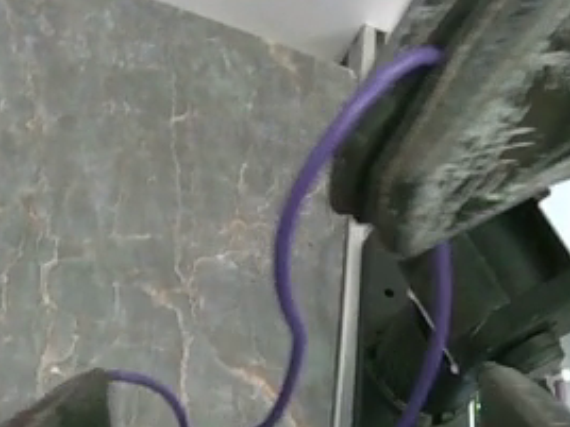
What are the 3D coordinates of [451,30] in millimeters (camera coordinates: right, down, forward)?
(18, -20, 93)

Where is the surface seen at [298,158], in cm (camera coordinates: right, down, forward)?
(1.0, -3.7, 57.1)

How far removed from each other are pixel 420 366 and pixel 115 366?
160 millimetres

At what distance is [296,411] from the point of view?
0.454 m

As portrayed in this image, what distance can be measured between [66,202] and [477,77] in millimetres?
423

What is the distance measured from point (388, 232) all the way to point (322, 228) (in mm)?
448

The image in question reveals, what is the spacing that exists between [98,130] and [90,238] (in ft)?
0.269

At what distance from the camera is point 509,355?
376mm

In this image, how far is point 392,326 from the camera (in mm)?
468

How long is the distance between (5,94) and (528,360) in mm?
344

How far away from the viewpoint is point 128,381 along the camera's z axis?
0.430 metres

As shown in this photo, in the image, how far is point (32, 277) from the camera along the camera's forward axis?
0.448 meters

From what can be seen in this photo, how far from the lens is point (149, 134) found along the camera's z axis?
0.537 metres

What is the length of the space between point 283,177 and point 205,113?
0.225 ft

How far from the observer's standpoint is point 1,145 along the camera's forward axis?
1.616ft

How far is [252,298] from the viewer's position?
1.603 ft

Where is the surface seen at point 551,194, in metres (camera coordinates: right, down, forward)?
(0.124, -0.009, 0.388)

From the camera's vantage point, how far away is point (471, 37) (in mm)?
89
